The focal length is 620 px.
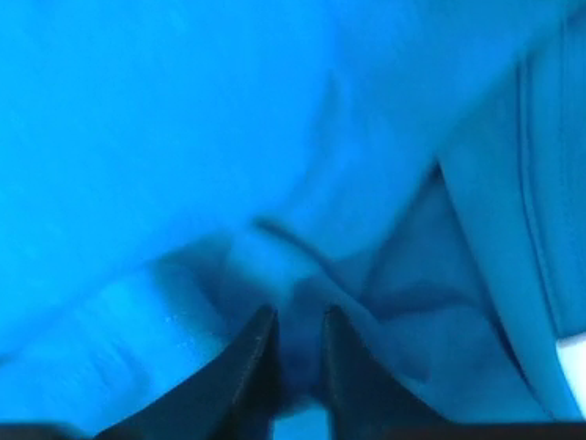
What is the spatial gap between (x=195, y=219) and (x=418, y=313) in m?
0.064

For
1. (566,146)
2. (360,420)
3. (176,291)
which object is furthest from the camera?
(176,291)

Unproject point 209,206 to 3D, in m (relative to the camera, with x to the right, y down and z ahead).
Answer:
(-0.022, -0.003, 0.165)

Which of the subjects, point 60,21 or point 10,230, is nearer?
point 60,21

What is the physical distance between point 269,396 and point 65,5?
0.114m

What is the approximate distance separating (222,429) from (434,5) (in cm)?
8.0

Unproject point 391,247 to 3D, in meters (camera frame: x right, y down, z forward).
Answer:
(0.024, 0.007, 0.151)

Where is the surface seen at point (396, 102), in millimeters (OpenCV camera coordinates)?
(20, -23, 120)

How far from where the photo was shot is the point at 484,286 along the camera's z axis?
0.146m

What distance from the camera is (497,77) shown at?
0.110m

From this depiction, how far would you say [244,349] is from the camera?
114 millimetres

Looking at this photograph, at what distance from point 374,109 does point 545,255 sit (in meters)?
0.052

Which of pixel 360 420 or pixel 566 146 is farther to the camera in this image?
pixel 566 146

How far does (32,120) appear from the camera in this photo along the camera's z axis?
17.6 cm

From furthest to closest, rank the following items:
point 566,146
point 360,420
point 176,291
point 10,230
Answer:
point 10,230 > point 176,291 > point 566,146 > point 360,420

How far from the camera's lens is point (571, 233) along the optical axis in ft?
0.450

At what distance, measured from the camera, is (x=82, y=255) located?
7.12 inches

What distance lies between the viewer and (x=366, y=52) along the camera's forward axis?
11.7 cm

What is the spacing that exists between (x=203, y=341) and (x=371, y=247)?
0.051 meters

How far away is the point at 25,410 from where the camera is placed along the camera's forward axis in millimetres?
193

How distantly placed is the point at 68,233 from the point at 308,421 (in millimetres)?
87

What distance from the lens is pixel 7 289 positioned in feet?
0.630
